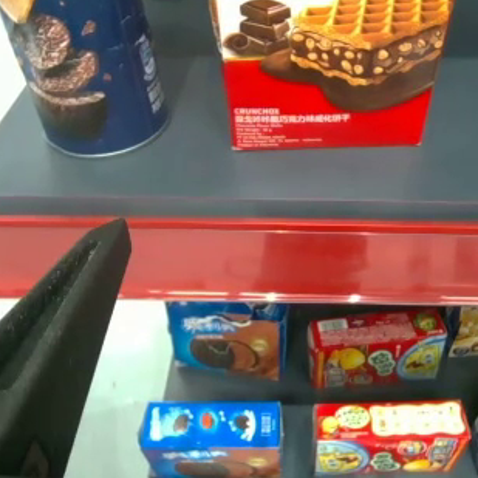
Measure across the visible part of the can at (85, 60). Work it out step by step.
Actual span ≈ 5.9 cm
Edge pixels: (26, 77), (151, 43)
Span in the image = √((151 − 26)² + (77 − 43)²) = 130 px
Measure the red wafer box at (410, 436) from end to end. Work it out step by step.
Actual span ≈ 14.9 cm
Edge pixels: (316, 439), (469, 435)
Span in the image = √((469 − 316)² + (439 − 435)²) = 153 px
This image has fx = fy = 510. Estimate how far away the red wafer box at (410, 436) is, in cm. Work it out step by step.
Depth = focal length × actual span / span in the image = 510 × 14.9 / 153 = 49.7 cm
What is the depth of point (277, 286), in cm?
24.3
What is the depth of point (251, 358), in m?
0.605
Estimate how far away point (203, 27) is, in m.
0.345
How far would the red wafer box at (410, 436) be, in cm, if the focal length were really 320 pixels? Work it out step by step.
Depth = focal length × actual span / span in the image = 320 × 14.9 / 153 = 31.2 cm
